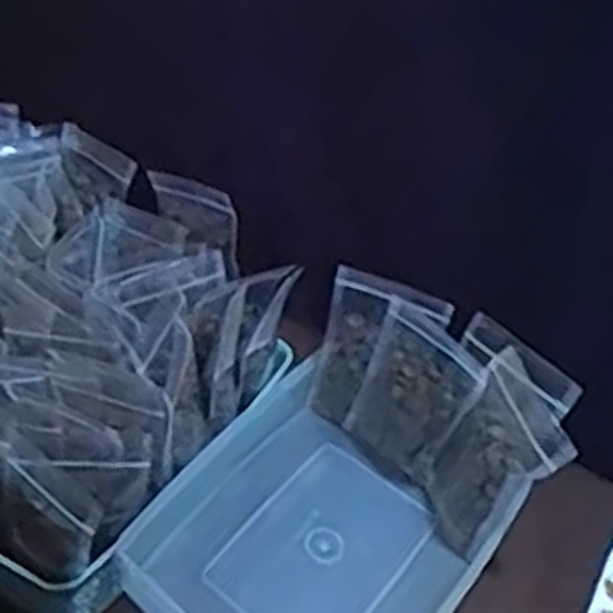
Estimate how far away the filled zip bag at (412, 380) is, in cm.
84.0
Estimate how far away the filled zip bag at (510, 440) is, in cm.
79.2
